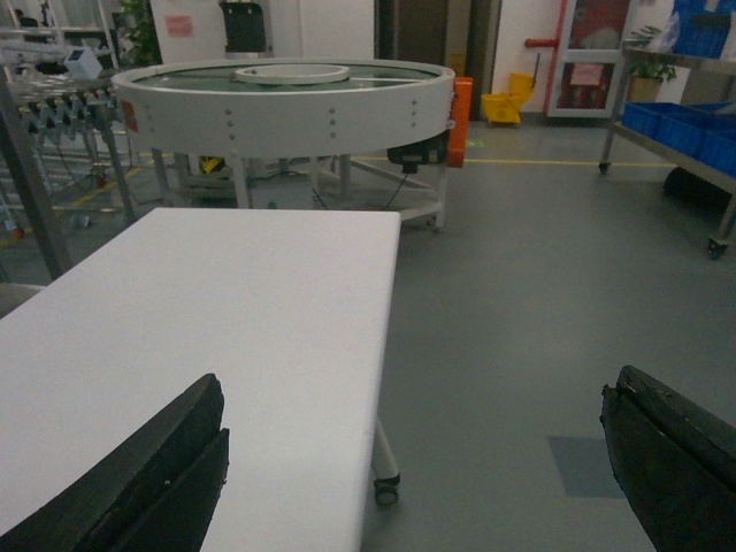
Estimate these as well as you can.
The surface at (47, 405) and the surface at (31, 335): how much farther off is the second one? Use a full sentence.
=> The depth gap between the surface at (47, 405) and the farther surface at (31, 335) is 104 millimetres.
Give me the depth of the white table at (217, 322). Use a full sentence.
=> In this image, the depth of the white table at (217, 322) is roughly 581 millimetres.
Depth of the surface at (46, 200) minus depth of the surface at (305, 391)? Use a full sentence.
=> The range offset of the surface at (46, 200) beyond the surface at (305, 391) is 603 millimetres.
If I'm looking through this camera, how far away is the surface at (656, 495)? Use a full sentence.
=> From the lens, the surface at (656, 495) is about 84 millimetres away.
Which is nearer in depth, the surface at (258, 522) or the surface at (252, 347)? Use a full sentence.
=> Between the surface at (258, 522) and the surface at (252, 347), the lens is nearest to the surface at (258, 522).
